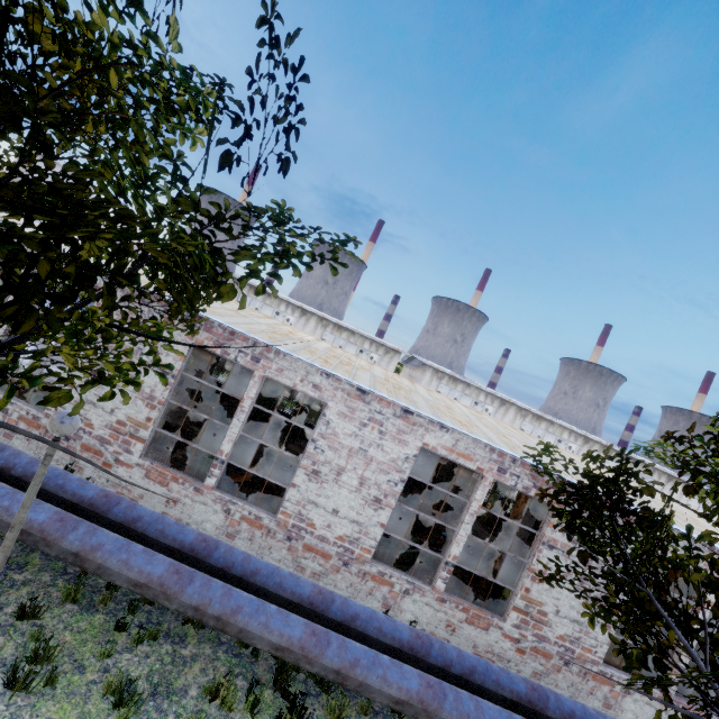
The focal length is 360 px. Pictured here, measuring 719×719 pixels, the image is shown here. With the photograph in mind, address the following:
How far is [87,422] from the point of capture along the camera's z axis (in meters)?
8.88

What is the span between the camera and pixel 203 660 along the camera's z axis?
5.91m

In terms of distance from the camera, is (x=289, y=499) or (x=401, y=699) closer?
(x=401, y=699)

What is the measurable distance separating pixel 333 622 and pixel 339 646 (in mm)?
899

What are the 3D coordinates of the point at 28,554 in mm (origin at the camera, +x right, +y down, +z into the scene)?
(-5867, 3456, 6375)

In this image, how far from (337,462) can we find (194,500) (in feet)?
12.0

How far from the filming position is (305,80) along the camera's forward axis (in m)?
3.12

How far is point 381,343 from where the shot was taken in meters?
30.9

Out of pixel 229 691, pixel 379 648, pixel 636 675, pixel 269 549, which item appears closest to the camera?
pixel 636 675

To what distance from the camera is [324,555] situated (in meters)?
8.89

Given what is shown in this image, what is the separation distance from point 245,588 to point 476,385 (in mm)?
27274

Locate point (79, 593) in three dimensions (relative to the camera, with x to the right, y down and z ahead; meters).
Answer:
(-4.56, 3.81, 5.85)

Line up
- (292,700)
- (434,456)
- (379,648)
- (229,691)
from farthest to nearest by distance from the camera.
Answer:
(434,456)
(379,648)
(292,700)
(229,691)

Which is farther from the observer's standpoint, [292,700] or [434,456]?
[434,456]

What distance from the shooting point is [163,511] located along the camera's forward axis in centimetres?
888

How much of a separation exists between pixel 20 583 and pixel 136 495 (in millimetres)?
3066

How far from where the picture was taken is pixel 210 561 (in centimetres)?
657

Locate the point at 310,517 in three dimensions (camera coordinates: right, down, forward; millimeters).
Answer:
(-1210, 3907, 8898)

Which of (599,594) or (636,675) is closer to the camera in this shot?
(636,675)

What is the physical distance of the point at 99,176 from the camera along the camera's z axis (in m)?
2.46

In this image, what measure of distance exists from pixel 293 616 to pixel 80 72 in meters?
7.57

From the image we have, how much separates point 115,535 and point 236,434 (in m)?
3.33

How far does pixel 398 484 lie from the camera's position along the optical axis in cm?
893
